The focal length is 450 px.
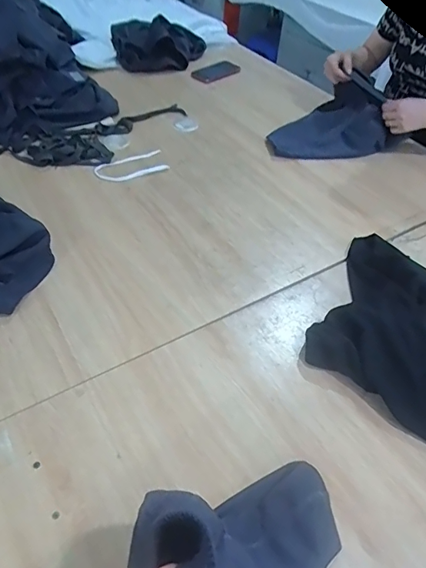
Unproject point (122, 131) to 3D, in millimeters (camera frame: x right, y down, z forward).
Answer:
(-222, -375, 1092)

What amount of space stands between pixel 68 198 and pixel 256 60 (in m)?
0.81

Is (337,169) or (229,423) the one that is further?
(337,169)

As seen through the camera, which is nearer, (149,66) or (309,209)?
(309,209)

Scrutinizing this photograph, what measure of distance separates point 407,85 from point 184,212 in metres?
0.71

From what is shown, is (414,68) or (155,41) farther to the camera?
(155,41)

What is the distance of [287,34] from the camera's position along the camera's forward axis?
229.0 centimetres

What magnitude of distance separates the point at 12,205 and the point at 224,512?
1.866 feet

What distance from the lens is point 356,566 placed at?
486 millimetres

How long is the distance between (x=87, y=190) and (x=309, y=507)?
28.28 inches

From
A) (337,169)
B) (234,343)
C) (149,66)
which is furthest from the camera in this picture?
(149,66)

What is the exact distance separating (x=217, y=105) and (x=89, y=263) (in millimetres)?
664

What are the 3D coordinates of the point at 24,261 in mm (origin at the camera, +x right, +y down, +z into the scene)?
(-316, -38, 745)

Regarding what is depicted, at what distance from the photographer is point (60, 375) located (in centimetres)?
62.4

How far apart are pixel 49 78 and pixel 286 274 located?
2.509 feet

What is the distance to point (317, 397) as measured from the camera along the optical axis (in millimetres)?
627

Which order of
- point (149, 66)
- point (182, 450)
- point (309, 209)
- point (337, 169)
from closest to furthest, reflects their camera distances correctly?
point (182, 450)
point (309, 209)
point (337, 169)
point (149, 66)

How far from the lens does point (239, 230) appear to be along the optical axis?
0.87 m

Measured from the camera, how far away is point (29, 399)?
0.59 metres

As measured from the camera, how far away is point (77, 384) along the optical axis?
618 millimetres

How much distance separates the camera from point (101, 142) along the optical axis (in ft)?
3.41

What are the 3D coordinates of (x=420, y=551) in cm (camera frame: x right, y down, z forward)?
(23.2, 29.9, 49.8)

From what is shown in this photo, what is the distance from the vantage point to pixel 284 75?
130.2 cm
